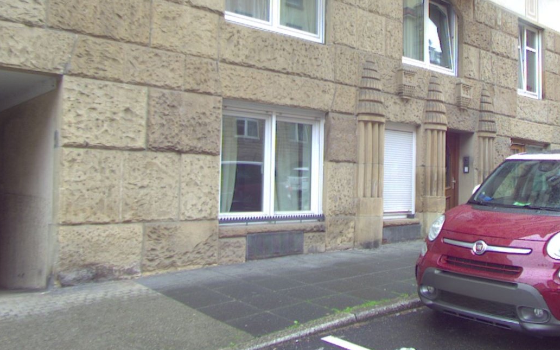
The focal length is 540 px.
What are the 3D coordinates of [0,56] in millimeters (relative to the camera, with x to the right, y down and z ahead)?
(-2874, -1177, 5617)

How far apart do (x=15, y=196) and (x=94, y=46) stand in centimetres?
260

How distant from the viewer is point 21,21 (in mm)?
5728

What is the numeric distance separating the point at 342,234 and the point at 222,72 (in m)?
3.25

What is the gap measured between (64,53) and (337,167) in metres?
4.40

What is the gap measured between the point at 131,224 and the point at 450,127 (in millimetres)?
7100

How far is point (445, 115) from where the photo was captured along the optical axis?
33.5ft

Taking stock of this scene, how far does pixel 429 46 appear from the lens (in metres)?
10.5

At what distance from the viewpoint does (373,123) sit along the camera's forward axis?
29.6 ft

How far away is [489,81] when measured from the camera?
38.2 feet

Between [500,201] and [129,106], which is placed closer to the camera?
[500,201]

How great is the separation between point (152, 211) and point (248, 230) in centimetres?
148

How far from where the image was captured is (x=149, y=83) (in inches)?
262

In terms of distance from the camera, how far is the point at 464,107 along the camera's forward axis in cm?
1090

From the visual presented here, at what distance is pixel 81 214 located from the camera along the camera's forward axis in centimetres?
617

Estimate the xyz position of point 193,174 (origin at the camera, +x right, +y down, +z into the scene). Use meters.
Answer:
(-1.12, -0.01, 7.07)

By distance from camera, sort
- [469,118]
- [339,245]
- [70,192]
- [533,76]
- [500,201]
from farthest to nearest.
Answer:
1. [533,76]
2. [469,118]
3. [339,245]
4. [70,192]
5. [500,201]

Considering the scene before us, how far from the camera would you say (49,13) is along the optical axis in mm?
5914

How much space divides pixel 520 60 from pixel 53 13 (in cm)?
1046

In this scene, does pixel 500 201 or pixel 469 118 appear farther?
pixel 469 118

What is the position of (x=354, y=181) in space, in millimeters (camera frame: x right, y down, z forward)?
(1245, 107, 8924)

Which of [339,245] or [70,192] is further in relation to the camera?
[339,245]

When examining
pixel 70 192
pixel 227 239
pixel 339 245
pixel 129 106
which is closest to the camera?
pixel 70 192
